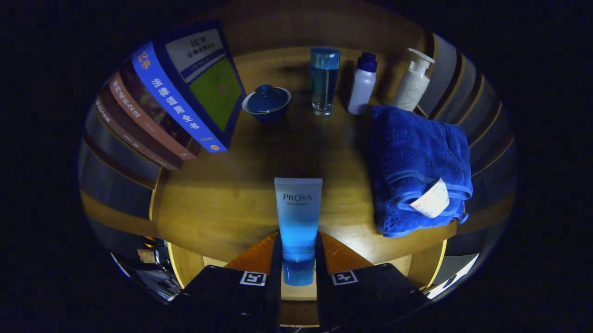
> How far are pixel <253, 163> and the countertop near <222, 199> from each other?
7.3 centimeters.
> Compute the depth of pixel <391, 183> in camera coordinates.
12.0 centimeters.
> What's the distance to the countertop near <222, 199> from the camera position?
18.9 centimeters.
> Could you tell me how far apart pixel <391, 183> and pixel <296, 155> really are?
13.3 centimeters.
